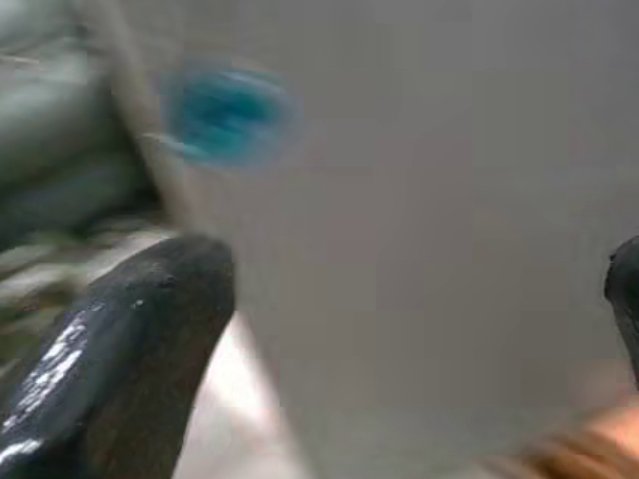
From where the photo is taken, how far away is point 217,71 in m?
0.316

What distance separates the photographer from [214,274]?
9.3 centimetres

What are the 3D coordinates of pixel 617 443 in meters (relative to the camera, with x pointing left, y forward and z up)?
(-0.363, 0.712, -0.250)

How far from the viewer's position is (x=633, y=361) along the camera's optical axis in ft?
0.297

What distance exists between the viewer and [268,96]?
33.1cm

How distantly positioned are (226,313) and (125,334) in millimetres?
32

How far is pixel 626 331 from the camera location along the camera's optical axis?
0.093 m

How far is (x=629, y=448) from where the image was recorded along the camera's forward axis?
0.703 meters

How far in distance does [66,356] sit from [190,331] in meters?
0.019

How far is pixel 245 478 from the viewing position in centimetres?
100.1

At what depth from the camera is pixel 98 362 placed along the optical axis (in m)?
0.065

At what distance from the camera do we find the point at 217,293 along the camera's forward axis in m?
0.094

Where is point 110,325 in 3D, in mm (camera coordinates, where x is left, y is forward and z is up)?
(23, 69, -9)

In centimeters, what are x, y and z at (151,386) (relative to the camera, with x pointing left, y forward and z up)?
(1.9, 7.1, -1.7)
